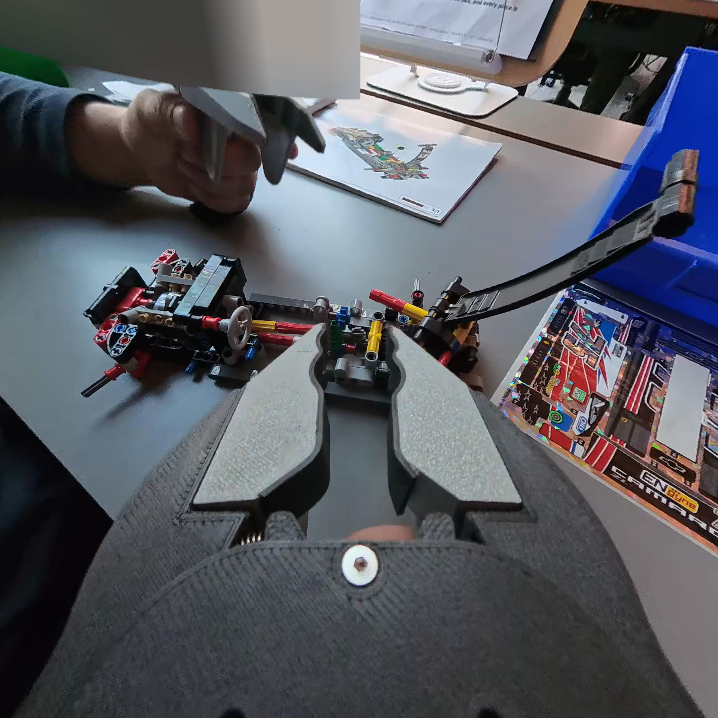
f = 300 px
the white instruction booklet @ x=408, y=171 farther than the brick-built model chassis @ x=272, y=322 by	0.150 metres
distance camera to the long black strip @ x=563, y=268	0.118 metres
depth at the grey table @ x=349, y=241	0.276 metres
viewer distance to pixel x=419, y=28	0.380 metres
